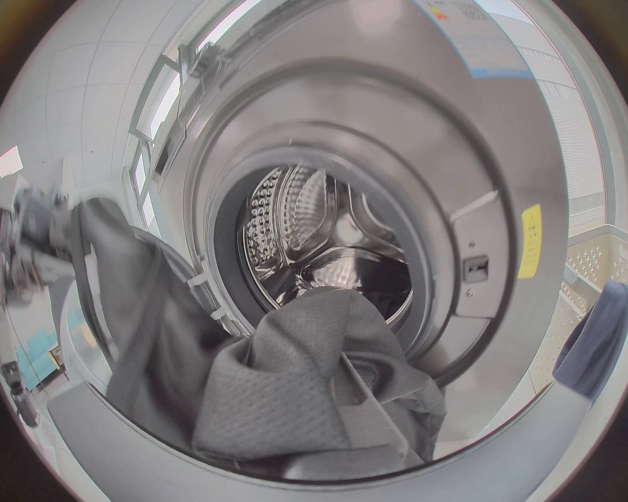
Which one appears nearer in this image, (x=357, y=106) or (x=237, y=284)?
(x=357, y=106)

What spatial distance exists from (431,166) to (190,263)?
15.66 inches

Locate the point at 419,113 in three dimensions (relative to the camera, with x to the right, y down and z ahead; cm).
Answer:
(7.1, -9.2, 8.3)

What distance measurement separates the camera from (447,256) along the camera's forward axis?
11.1 cm

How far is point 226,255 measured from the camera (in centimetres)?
27.5

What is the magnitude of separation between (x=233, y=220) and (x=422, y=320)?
11.21 inches

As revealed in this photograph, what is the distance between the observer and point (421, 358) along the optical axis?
0.147 m

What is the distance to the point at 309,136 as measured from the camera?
12.6 centimetres

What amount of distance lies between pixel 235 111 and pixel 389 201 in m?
0.184

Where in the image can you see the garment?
(308, 386)

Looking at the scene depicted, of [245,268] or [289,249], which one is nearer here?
[245,268]

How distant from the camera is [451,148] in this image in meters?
0.083

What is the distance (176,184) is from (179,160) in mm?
49

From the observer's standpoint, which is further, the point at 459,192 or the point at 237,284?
the point at 237,284

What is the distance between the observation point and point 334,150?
12.0cm

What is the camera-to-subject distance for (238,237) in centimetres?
29.4

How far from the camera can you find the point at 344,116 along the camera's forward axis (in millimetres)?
109

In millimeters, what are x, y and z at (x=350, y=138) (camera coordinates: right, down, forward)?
(27, -85, 114)
